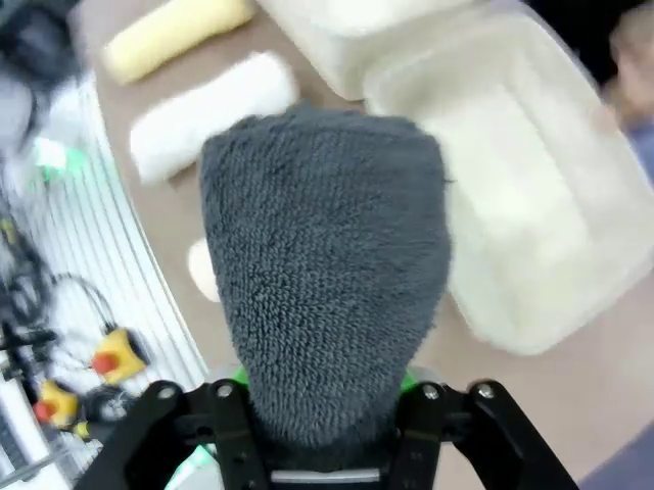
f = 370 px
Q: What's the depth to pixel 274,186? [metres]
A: Looking through the camera, pixel 274,186 is about 0.084 m away.
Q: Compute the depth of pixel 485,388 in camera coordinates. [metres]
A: The estimated depth of pixel 485,388 from the camera is 0.103 m.
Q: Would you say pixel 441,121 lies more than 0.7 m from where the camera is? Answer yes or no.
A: No
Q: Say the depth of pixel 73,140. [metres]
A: Looking through the camera, pixel 73,140 is about 0.645 m away.
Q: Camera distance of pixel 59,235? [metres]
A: Along the camera's viewing axis, pixel 59,235 is 0.652 m out.
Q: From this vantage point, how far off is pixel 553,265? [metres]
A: The camera sees pixel 553,265 at a depth of 0.391 m.
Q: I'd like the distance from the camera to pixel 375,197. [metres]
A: In this image, the depth of pixel 375,197 is roughly 0.086 m.
